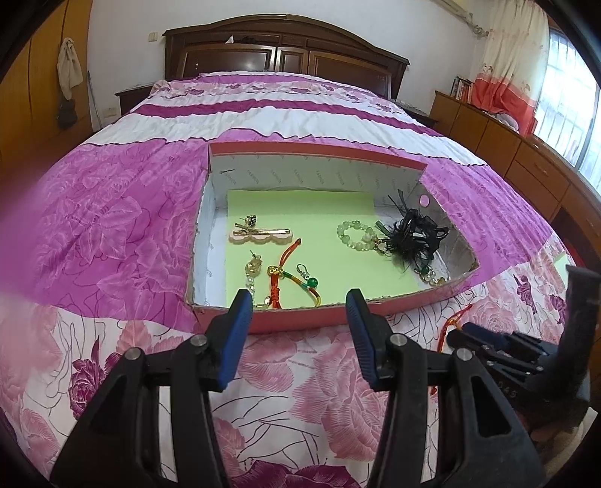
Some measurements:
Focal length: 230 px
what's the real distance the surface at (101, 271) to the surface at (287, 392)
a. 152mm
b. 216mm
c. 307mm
b.
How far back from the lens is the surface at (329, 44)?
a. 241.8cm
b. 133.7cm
b.
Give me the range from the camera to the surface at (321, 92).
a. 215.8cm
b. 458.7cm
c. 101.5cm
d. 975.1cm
c.
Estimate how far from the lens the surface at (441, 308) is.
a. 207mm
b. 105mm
a.
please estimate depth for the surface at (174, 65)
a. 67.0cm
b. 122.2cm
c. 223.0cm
b.
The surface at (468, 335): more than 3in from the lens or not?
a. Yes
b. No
a.
